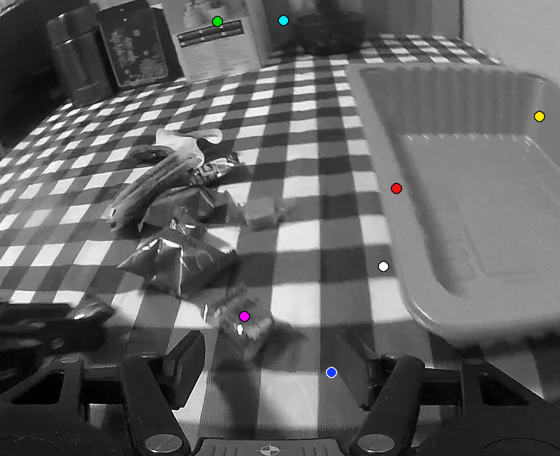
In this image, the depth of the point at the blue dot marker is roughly 160 mm.
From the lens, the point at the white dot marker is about 205 mm away.
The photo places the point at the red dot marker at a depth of 155 mm.
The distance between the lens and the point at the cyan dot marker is 615 mm.
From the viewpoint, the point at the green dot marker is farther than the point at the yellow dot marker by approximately 223 mm.
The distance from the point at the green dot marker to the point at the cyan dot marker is 174 mm.
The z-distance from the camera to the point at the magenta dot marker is 177 mm.
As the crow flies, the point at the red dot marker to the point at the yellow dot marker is 250 mm.
